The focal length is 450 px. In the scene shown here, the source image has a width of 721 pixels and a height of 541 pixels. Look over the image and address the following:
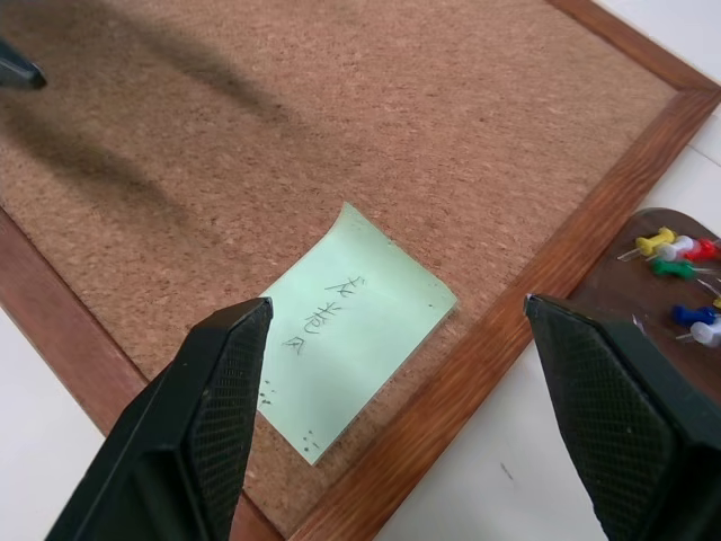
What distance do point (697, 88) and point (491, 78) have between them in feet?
0.344

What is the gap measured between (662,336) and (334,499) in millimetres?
134

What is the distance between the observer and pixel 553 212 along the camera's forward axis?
0.177 metres

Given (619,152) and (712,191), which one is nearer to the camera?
(619,152)

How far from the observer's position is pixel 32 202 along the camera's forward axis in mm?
154

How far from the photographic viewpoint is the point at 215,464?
0.068m

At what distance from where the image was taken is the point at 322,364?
0.469 ft

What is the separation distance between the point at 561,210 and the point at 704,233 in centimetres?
6.3

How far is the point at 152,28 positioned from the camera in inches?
7.51

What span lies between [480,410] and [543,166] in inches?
4.12

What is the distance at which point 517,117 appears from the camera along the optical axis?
0.195 meters

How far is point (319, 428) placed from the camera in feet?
0.442

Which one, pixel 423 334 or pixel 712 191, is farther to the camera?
pixel 712 191

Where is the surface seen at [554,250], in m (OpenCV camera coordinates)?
(0.076, -0.008, 0.167)

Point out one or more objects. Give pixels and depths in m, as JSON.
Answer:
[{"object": "note", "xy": [344, 328], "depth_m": 0.149}, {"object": "tray", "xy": [632, 289], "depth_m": 0.170}]

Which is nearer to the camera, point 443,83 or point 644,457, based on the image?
point 644,457

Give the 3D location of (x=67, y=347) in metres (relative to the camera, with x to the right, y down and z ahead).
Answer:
(-0.088, 0.023, 0.135)

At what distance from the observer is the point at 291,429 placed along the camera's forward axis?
0.134 meters
